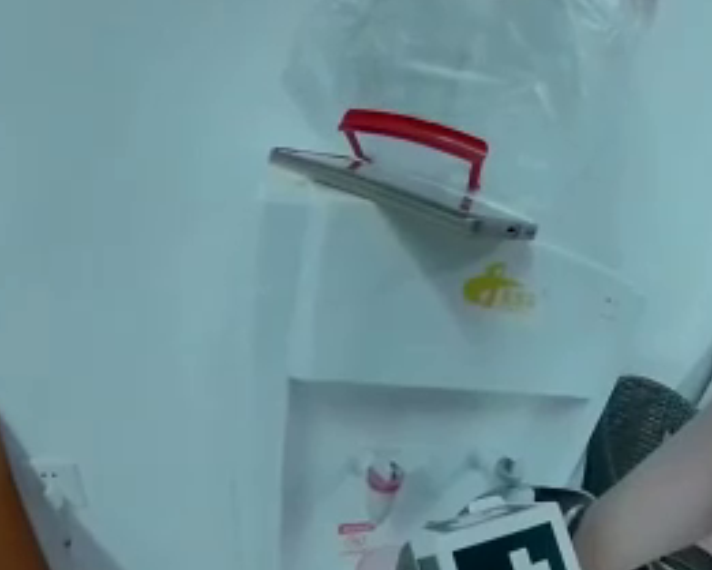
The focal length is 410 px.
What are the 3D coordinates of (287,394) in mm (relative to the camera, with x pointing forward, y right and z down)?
(245, -42, 62)

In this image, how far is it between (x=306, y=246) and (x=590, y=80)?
221 mm

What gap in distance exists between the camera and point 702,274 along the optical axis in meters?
0.681

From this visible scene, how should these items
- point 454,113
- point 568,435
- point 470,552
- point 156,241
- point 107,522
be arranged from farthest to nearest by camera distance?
point 107,522 → point 156,241 → point 568,435 → point 454,113 → point 470,552

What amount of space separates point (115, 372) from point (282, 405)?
1.293ft

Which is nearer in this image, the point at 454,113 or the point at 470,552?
the point at 470,552

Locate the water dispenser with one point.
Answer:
[429, 312]

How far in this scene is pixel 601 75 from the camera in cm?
25.8

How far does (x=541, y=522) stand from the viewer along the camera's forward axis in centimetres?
14.9

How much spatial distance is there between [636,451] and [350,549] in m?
0.618

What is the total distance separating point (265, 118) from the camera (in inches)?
19.55

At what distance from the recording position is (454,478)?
1.048 feet

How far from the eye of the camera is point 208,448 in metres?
0.578

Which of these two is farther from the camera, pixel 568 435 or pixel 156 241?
pixel 156 241

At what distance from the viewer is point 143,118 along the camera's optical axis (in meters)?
0.475

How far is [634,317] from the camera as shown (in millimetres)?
281

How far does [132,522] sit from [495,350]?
2.113 ft

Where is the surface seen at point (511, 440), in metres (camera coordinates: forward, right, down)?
(0.313, 0.129, 0.129)
